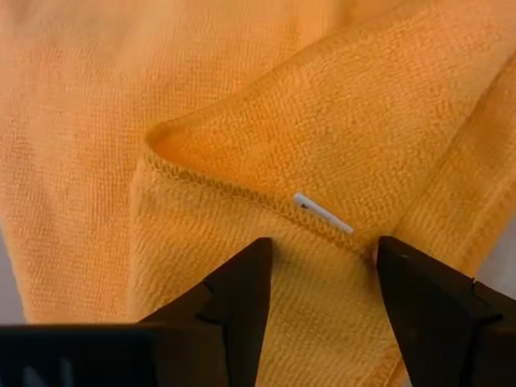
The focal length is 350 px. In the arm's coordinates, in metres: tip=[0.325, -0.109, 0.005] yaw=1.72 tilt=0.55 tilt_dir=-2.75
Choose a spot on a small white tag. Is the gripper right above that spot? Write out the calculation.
Small white tag: pixel (323, 213)
Where the gripper would land: (322, 257)
Error right in the image ≈ 0.001 m
Error up in the image ≈ 0.014 m
Image right, in the arm's axes = (cos(yaw), sin(yaw)) = (cos(1.72), sin(1.72)) = (-0.149, 0.989)
Image up, in the arm's axes = (-sin(yaw), cos(yaw)) = (-0.989, -0.149)
Move = error right · image right + error up · image up = 0.001 · (-0.149, 0.989) + 0.014 · (-0.989, -0.149) = (-0.014, -0.001) m
Target = tip + move = (0.325, -0.109) + (-0.014, -0.001) = (0.311, -0.110) m
Length of the move = √((-0.014)² + (-0.001)²) = 0.014 m
Lined up (within 0.02 m)? 0.014 < 0.02, so yes
